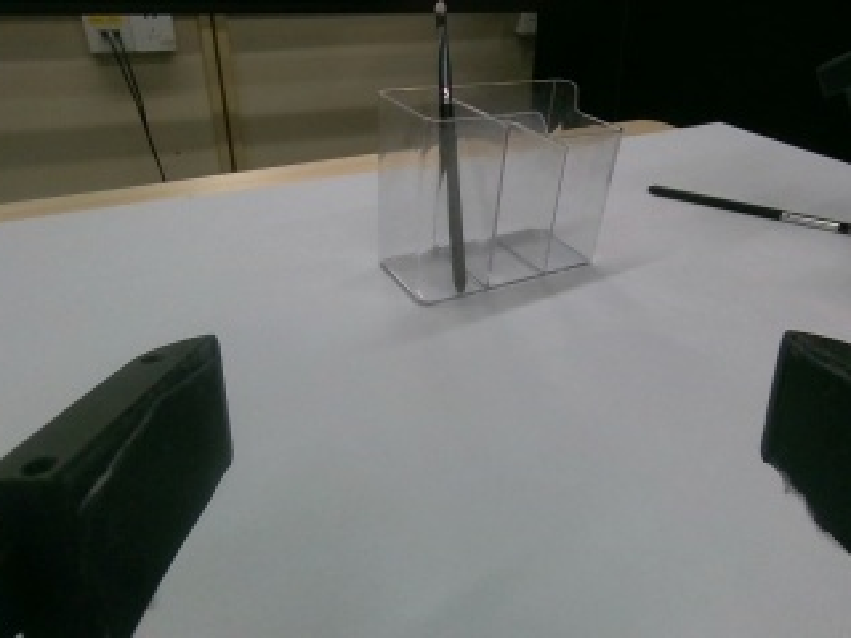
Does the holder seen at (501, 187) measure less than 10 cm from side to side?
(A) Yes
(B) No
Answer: B
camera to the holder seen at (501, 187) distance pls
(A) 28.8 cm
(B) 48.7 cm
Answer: A
